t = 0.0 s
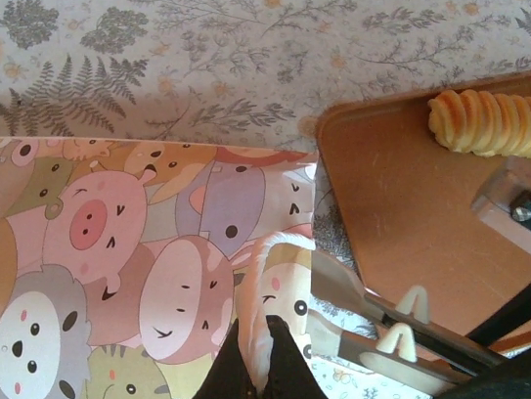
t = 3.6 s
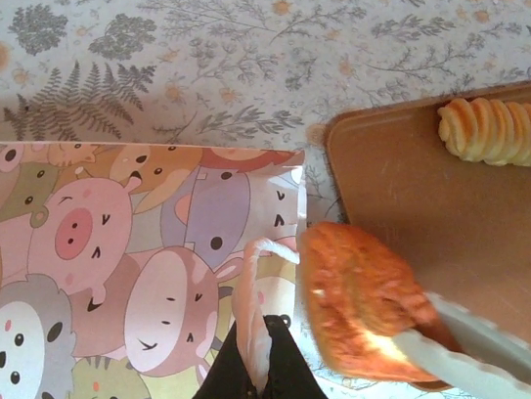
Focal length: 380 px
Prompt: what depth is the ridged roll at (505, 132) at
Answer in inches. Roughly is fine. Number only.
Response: 15

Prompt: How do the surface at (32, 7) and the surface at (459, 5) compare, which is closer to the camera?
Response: surface at (32, 7)

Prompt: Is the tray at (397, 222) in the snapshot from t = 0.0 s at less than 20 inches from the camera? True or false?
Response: True.

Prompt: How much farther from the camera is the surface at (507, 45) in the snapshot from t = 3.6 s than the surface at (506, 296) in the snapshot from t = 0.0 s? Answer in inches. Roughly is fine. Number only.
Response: 3

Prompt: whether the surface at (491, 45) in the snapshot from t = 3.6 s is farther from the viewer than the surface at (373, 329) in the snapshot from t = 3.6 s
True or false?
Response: True.

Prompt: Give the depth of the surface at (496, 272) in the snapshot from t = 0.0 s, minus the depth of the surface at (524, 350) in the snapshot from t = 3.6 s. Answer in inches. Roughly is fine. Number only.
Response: 7

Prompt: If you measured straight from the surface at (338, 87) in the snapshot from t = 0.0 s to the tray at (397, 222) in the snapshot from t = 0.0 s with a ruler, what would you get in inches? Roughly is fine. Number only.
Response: 6

